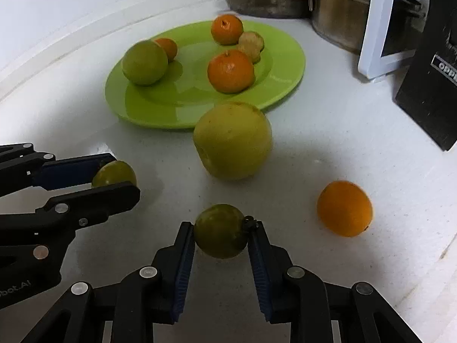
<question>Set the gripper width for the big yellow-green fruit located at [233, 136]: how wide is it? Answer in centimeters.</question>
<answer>4.8</answer>
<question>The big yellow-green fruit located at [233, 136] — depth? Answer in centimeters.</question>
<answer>13.1</answer>
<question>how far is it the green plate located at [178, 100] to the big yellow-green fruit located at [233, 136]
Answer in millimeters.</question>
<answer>107</answer>
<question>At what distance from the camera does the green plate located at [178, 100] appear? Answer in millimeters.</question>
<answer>216</answer>
